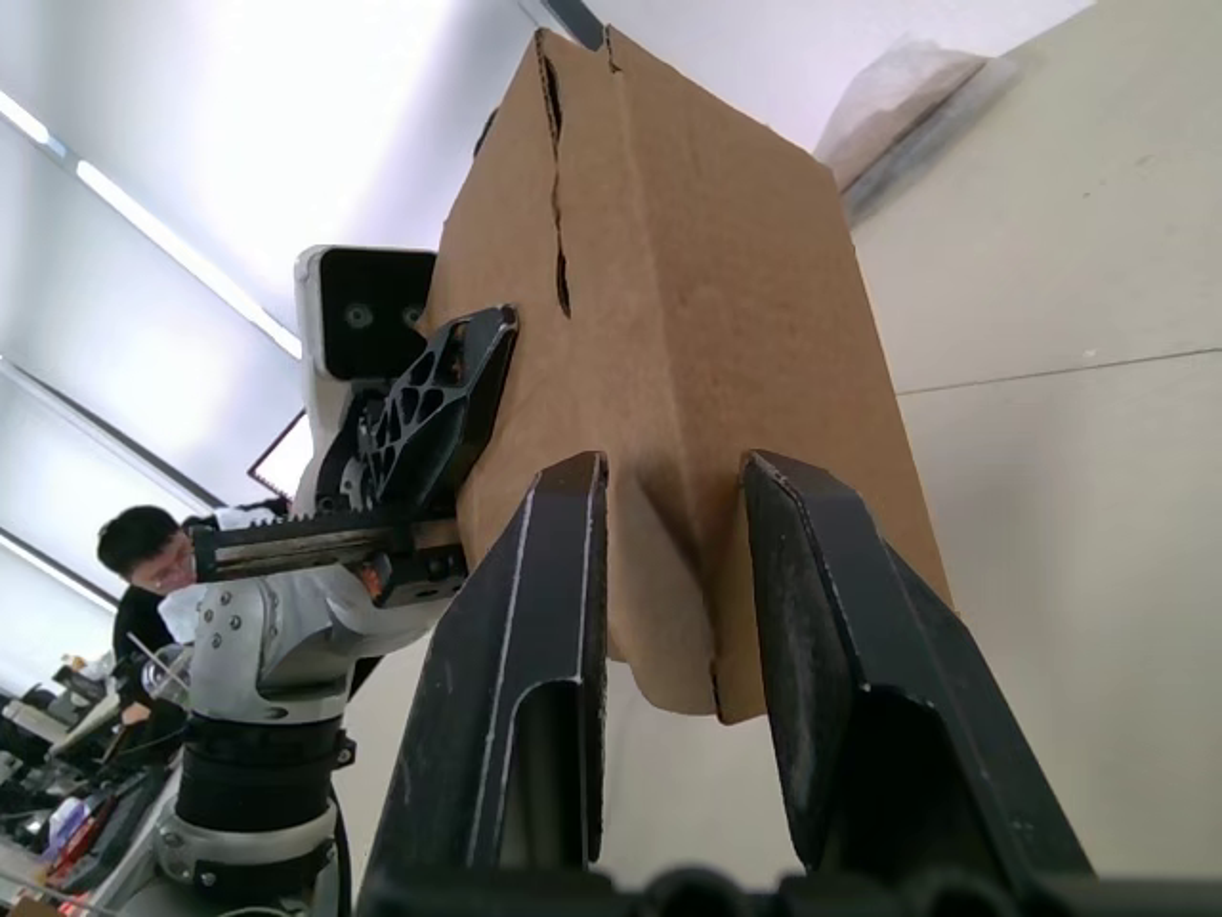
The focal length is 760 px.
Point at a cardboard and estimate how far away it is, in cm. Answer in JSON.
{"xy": [669, 247], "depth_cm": 10.9}
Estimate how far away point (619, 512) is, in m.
0.107
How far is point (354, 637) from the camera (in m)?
0.257
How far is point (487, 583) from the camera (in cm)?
7.0
